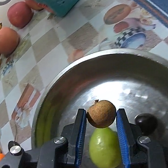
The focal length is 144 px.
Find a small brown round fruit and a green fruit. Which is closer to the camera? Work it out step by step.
Small brown round fruit: at (100, 114), depth ≈ 11.5 cm
Green fruit: at (105, 149), depth ≈ 14.1 cm
Compare the depths: 11.5 < 14.1
Closer: small brown round fruit
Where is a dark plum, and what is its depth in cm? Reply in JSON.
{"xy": [146, 122], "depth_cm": 14.7}
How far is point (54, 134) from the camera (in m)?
0.203
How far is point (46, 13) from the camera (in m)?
0.332
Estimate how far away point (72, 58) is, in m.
0.241
